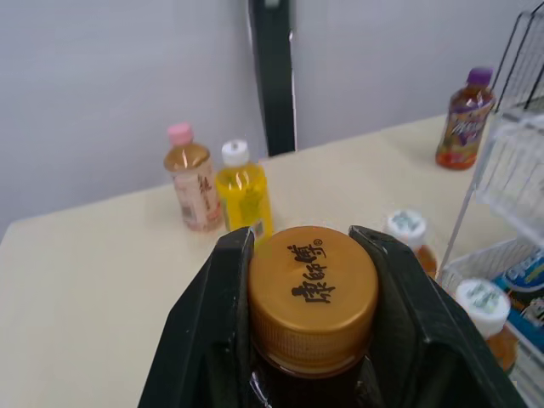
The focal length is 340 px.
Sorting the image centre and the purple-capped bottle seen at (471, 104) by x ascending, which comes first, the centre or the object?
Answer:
the centre
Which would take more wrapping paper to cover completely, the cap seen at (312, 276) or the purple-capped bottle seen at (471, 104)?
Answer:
the purple-capped bottle
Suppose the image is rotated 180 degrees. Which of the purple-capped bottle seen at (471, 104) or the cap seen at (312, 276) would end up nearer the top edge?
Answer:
the cap
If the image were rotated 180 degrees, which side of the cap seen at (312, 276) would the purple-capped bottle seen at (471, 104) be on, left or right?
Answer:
left
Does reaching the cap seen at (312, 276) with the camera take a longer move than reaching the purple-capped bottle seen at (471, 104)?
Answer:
no
